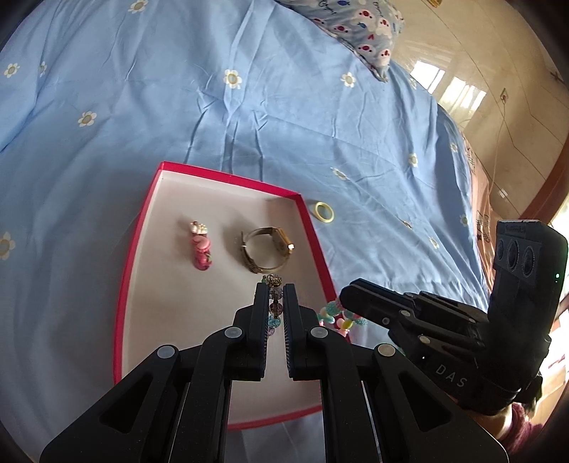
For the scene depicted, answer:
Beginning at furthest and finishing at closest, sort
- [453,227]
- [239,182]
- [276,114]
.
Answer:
[453,227]
[276,114]
[239,182]

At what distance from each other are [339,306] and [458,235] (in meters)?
0.76

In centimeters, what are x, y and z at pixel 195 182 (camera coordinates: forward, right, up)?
(27.6, -10.6, 7.0)

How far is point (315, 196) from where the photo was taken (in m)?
0.38

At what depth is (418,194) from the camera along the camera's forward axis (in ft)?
1.96

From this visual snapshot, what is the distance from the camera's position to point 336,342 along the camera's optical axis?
7.3 centimetres

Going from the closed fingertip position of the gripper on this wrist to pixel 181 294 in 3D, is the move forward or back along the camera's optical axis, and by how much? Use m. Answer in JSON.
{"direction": "forward", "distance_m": 0.056}

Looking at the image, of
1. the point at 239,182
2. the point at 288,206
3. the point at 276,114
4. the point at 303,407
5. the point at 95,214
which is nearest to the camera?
the point at 303,407

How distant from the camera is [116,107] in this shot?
12.23 inches

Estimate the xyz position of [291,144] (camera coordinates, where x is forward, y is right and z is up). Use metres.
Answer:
(0.466, 0.038, 0.204)

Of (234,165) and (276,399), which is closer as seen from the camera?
(276,399)

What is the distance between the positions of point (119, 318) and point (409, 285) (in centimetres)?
41.8

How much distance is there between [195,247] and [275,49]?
48.1 centimetres

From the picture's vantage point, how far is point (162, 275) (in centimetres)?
18.9

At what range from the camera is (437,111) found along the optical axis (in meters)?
0.63

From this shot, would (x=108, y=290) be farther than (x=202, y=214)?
No

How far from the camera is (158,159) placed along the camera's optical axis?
31.2cm

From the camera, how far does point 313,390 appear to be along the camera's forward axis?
0.564 feet

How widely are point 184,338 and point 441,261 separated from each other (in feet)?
1.78

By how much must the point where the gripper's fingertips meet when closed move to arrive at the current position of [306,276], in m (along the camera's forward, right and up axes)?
(0.131, 0.039, -0.017)

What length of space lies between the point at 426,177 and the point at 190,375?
2.729 ft

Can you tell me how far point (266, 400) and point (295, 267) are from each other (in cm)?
15.8

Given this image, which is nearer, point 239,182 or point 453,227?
point 239,182

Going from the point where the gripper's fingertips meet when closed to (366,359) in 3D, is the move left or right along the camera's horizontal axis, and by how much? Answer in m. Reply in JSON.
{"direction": "right", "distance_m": 0.035}

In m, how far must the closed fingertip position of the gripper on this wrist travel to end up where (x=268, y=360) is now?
0.10

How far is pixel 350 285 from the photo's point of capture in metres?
0.14

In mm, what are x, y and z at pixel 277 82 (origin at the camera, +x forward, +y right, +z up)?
(424, 8, 353)
